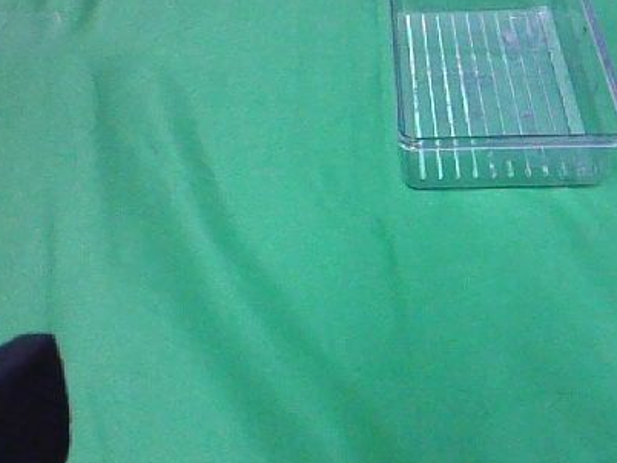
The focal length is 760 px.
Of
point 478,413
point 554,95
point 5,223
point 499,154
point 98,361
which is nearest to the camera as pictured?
point 478,413

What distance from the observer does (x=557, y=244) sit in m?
0.429

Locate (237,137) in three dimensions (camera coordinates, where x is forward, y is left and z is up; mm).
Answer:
(493, 46, 61)

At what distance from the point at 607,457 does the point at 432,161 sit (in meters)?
0.194

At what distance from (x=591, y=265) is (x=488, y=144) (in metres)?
0.090

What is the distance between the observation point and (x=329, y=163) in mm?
476

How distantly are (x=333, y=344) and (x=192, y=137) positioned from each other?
6.94 inches

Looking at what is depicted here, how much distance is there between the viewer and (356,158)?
476 mm

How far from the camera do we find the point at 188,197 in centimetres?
46.5

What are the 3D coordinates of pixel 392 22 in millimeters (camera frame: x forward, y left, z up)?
(535, -60, 151)

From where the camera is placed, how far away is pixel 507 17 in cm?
55.0

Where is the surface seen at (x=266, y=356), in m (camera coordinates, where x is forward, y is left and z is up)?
(0.400, 0.021, -0.064)

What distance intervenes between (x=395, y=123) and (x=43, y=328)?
242mm

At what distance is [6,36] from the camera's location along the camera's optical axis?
0.563 m

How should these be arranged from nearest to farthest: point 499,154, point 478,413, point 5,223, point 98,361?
point 478,413 → point 98,361 → point 499,154 → point 5,223

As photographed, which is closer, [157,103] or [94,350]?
[94,350]

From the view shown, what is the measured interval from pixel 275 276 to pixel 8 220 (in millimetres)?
164

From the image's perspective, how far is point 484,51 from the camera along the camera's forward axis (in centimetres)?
53.0

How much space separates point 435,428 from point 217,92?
0.887ft

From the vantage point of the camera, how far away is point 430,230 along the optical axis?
44.0 centimetres

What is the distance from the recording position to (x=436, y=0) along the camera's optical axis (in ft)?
1.830

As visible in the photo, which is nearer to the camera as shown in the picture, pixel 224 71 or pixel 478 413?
pixel 478 413

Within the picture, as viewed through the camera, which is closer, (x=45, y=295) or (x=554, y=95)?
(x=45, y=295)
